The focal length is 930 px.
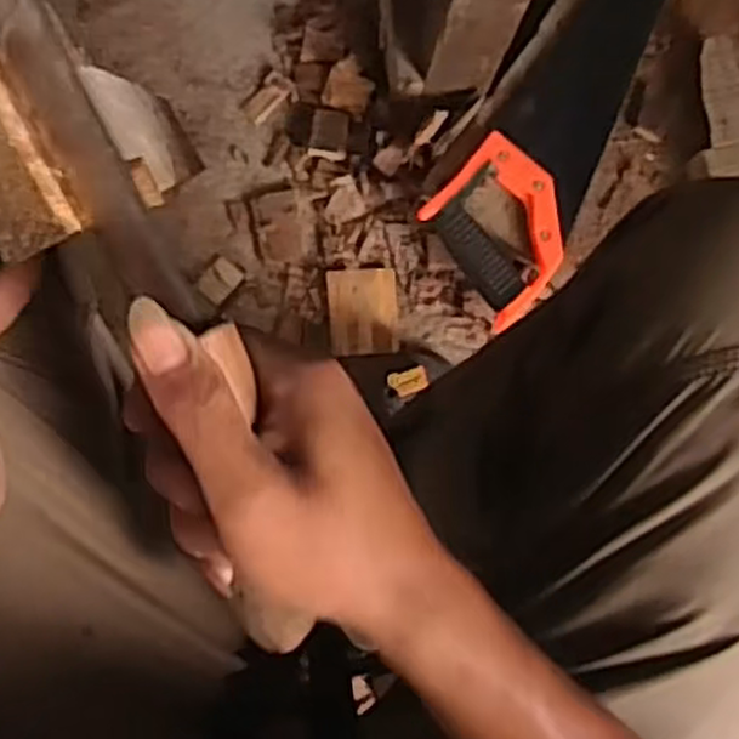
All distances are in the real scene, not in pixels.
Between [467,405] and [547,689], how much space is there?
26.5cm

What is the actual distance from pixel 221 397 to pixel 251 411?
2.0 centimetres

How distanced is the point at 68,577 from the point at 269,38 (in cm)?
61.7

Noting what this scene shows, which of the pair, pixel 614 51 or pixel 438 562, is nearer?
pixel 438 562

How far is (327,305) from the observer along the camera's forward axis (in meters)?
0.823

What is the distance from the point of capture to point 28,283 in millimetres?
342

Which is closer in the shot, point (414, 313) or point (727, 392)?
point (727, 392)

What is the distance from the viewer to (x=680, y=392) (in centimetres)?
39.2

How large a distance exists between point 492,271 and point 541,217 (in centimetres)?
6.5

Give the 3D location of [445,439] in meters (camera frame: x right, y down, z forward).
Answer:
(0.050, 0.046, 0.594)

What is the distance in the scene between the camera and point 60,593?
372 mm

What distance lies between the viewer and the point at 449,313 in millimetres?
835

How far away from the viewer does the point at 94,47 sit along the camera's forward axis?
84.3 centimetres

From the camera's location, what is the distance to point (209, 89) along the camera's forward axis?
856 millimetres

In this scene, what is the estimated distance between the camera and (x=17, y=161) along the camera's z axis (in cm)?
29.4

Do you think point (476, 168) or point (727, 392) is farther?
point (476, 168)

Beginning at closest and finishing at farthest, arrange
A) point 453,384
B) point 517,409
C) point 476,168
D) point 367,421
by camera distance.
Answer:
point 367,421 → point 517,409 → point 453,384 → point 476,168

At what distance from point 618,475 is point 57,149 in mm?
258

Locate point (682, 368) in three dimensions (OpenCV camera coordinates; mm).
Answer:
(134, 0, 391)

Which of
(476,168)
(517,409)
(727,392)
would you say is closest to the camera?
(727,392)

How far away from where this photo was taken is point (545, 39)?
0.835 meters

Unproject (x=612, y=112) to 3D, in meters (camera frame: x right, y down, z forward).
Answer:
(0.214, -0.223, 0.826)

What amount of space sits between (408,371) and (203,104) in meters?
0.305
